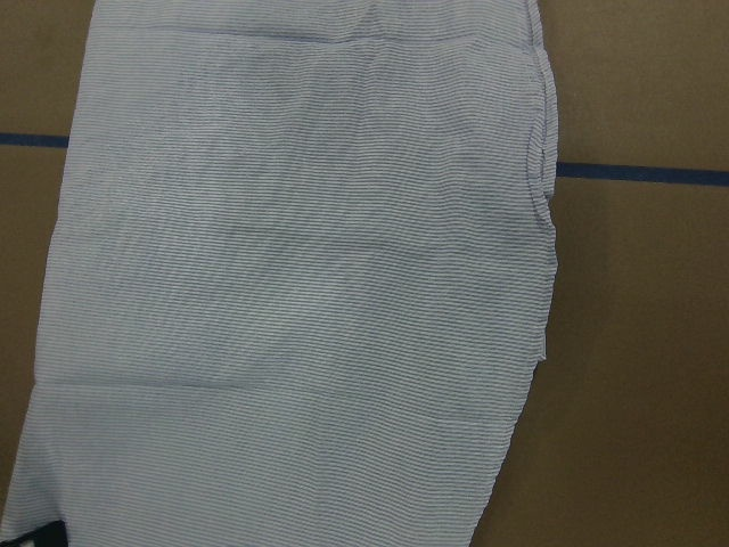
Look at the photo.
The distance between the camera and the point at (627, 324) comes out to 334 mm.
The distance between the camera and the point at (341, 498) comes out to 345 mm.
The distance between the camera and the point at (253, 329) comes out to 365 mm.
The distance between the camera and the point at (702, 458) comes out to 319 mm.
The distance between the camera and the point at (586, 192) comes out to 345 mm.
The distance between the camera and the point at (166, 470) comes out to 360 mm.
By my estimate, the point at (157, 212) is 392 mm from the camera.
